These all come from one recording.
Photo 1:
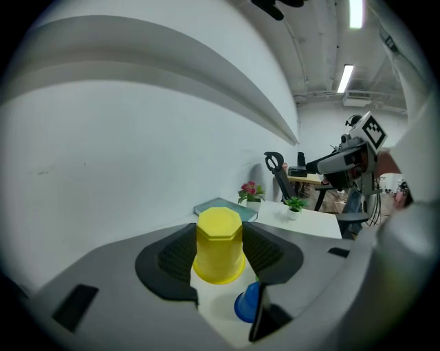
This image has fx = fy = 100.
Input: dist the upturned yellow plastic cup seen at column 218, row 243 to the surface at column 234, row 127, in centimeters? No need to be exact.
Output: Around 69 centimeters.
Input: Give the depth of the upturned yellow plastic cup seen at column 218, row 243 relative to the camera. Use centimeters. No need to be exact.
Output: Around 8 centimeters.
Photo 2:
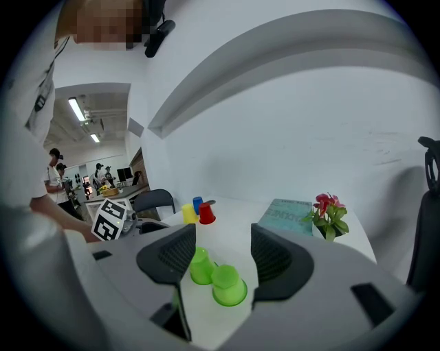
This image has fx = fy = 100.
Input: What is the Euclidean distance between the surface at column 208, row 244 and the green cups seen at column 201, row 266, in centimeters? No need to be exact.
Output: Around 14 centimeters.
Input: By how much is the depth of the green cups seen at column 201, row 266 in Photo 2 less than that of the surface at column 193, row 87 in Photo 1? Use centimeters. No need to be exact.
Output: 23 centimeters.
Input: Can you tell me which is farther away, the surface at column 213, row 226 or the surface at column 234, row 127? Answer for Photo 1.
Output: The surface at column 234, row 127.
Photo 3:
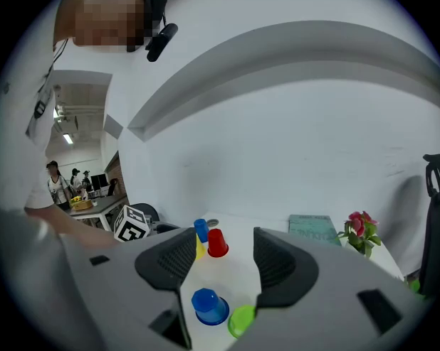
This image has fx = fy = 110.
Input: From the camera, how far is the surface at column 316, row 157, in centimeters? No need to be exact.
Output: Around 31 centimeters.
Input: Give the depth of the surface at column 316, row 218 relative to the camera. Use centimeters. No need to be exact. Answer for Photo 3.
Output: Around 32 centimeters.
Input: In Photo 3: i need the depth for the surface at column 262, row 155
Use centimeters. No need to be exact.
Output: Around 41 centimeters.
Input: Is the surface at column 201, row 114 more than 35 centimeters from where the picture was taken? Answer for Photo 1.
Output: Yes.
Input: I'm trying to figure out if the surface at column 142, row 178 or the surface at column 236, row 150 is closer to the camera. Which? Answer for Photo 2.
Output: The surface at column 236, row 150.
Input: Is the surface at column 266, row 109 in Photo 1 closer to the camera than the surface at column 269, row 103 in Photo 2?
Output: No.
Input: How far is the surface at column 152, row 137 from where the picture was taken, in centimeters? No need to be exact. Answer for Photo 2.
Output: Around 101 centimeters.
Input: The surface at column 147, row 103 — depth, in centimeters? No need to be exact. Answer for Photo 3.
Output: Around 53 centimeters.
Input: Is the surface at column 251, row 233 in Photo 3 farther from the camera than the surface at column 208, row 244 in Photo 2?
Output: Yes.
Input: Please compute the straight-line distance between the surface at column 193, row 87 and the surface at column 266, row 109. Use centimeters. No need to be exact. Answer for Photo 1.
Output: Around 79 centimeters.
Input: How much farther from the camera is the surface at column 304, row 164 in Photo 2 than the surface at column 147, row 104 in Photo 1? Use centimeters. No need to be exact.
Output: 6 centimeters.
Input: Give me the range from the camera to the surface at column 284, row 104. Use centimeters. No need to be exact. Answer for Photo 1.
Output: Around 119 centimeters.
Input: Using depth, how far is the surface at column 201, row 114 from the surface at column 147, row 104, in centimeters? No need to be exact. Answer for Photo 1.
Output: Around 25 centimeters.
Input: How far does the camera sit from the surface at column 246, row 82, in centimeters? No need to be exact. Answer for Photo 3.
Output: Around 37 centimeters.
